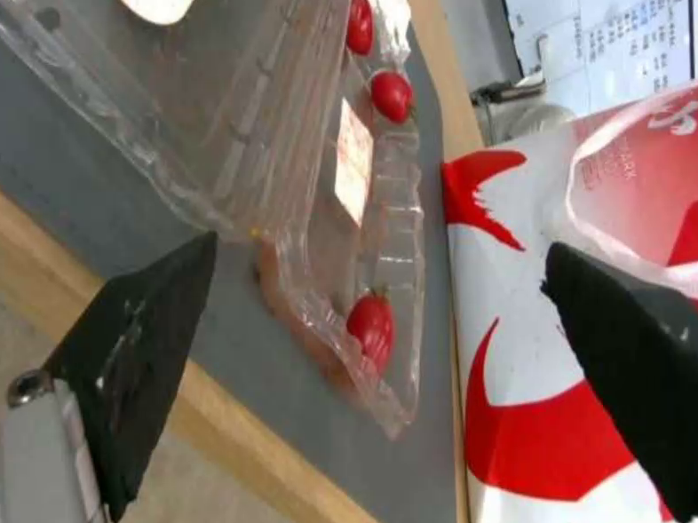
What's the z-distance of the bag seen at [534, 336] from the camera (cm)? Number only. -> 31.7
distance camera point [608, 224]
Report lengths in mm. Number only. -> 300
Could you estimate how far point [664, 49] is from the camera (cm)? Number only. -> 261.7
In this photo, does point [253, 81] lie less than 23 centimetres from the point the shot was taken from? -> yes
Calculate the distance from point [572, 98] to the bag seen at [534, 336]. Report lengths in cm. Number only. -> 308.4
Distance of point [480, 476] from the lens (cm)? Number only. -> 32.1
